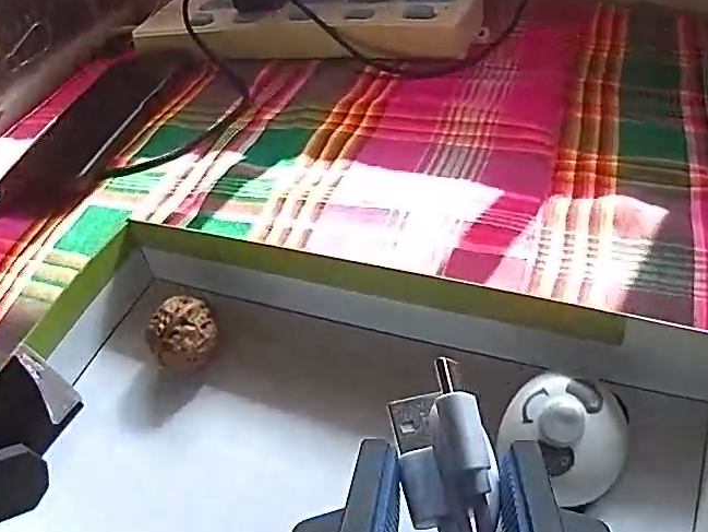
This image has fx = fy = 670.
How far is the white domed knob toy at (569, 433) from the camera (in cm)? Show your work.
Actual size ~ 4.1 cm
Edges: (519, 391), (619, 476)
Size in pixels = sqrt((619 - 519)**2 + (476 - 391)**2) = 131 px
Depth = focal length * actual size / size in pixels = 670 * 4.1 / 131 = 21.0 cm
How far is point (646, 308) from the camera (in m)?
0.255
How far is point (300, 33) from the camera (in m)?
0.418
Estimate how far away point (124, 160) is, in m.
0.362
